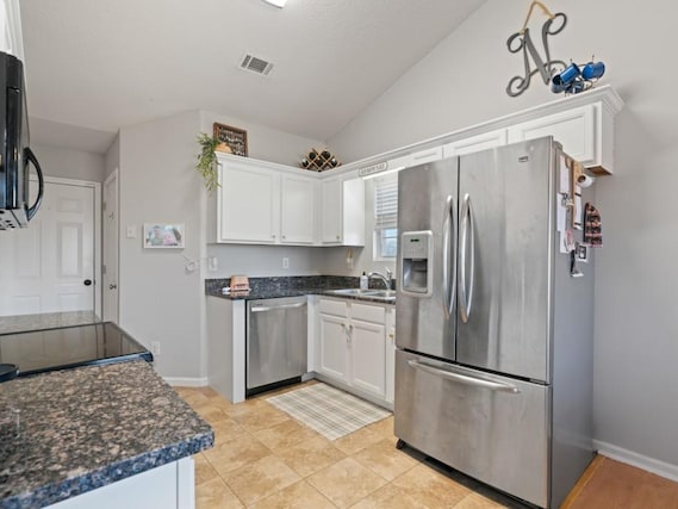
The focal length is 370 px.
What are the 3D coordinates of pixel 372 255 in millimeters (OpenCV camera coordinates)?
(357, 13, 3939)

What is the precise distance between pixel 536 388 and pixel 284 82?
3193 millimetres

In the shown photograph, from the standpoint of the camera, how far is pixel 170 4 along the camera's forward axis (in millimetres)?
2588

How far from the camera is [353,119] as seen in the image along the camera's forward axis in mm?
4251

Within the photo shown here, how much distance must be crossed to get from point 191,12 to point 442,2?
6.29ft

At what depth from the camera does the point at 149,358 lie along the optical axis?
124cm

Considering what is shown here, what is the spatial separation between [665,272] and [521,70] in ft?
5.71

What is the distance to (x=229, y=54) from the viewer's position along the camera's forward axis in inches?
121

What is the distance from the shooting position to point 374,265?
390 cm

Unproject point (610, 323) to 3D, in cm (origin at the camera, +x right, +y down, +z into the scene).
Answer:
(174, 44, 233)

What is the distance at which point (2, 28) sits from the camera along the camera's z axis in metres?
1.14

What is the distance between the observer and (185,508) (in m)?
0.69

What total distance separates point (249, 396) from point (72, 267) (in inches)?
109

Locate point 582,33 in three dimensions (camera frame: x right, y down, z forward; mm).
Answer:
(1654, -1498, 2478)

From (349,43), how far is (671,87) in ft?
7.55

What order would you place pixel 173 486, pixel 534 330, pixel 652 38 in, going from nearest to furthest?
pixel 173 486
pixel 534 330
pixel 652 38

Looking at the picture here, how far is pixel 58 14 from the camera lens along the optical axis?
2.54 m

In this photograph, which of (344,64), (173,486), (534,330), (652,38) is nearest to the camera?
(173,486)

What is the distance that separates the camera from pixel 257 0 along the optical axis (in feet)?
8.72

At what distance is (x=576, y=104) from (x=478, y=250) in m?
1.12

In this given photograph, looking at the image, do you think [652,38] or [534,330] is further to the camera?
[652,38]

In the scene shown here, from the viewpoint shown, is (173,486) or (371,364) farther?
(371,364)

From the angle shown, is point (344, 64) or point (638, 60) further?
point (344, 64)
